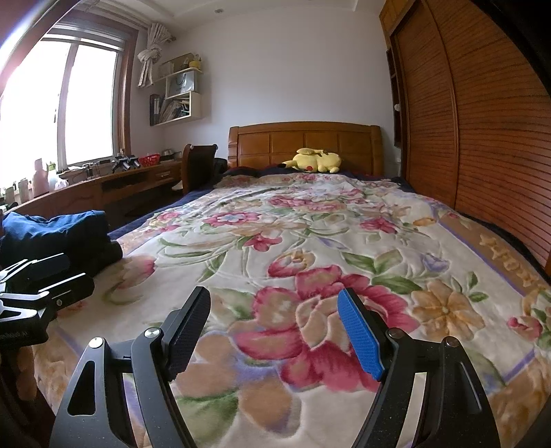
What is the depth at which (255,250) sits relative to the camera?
1.889 ft

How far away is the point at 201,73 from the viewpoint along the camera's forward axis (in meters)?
1.643

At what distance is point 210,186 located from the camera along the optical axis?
151.1 centimetres

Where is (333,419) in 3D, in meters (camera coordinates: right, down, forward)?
(0.063, 0.197, 0.174)

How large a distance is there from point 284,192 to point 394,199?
61.9cm

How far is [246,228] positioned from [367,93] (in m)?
1.774

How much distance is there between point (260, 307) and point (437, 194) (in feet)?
4.030

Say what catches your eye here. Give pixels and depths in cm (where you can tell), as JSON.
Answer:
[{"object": "yellow plush toy", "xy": [315, 160], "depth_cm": 163.2}, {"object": "window", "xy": [58, 103]}, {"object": "wooden headboard", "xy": [304, 142], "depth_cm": 177.6}, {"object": "desk", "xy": [113, 186], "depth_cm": 113.6}]

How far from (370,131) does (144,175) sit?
6.333 feet

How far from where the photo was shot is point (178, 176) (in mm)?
1823

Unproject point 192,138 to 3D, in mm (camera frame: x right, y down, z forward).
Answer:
(-885, -1066, 1994)

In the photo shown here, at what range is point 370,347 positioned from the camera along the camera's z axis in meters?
0.077

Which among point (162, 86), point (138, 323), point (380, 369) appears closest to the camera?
point (380, 369)

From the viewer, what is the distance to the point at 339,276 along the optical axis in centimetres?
44.3

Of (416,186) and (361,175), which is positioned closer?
(416,186)

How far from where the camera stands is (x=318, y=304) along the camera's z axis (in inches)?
14.46

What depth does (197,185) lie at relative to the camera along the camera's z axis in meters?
1.473

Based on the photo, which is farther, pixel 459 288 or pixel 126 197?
pixel 126 197
